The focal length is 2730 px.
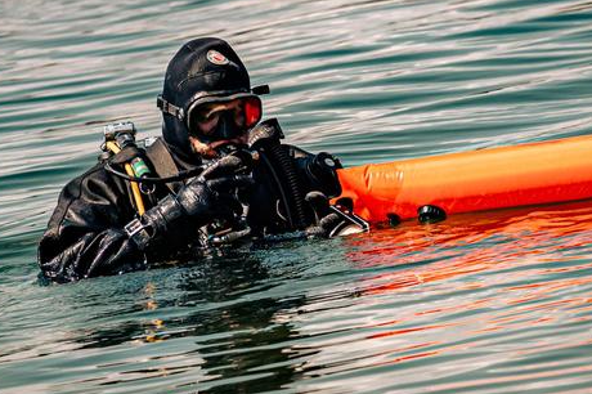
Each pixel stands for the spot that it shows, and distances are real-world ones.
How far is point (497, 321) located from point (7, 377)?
64.5 inches

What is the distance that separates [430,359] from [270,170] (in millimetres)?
3198

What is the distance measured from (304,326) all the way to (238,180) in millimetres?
1309

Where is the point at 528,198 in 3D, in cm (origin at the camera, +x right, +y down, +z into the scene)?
(100, 1, 1168)

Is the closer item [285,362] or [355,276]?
[285,362]

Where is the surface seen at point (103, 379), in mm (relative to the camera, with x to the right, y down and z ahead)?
(-610, 577, 8644)

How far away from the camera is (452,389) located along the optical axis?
7.58 m

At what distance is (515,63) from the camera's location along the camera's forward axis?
20.0m

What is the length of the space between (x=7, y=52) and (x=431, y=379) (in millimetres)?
19977

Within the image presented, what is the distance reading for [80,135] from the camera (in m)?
18.8

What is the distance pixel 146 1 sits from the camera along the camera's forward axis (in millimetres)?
31455

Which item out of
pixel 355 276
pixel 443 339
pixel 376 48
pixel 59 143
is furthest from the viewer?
pixel 376 48

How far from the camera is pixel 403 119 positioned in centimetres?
1759

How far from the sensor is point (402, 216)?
11835mm

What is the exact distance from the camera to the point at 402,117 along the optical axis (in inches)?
696

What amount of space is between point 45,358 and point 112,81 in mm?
13577

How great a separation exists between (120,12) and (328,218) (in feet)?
63.8

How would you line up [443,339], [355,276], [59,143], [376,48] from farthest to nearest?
[376,48], [59,143], [355,276], [443,339]

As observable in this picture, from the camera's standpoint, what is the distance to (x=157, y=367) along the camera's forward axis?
343 inches

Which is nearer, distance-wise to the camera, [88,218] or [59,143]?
[88,218]

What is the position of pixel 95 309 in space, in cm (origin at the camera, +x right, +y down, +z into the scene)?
(-75, 42, 1027)

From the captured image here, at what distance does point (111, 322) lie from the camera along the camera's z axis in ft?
32.5

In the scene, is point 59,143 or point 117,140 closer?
point 117,140
